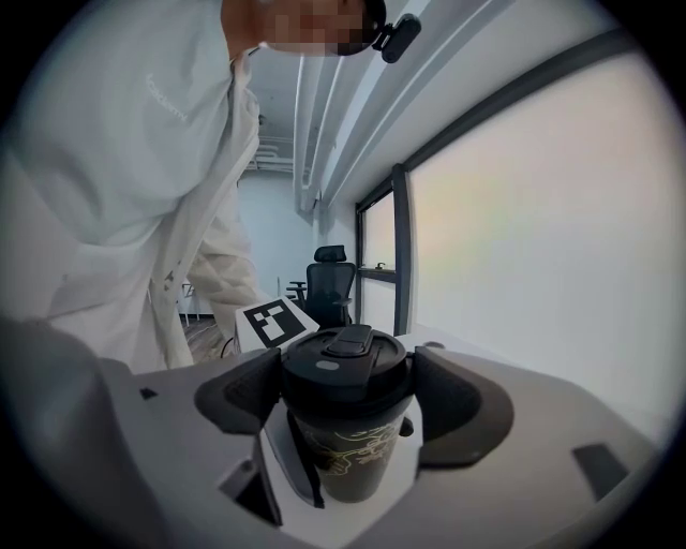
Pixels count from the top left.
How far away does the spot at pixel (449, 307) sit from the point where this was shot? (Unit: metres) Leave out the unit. 0.819
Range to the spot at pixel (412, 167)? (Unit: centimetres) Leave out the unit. 104.5
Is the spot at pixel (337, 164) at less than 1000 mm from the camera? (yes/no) no
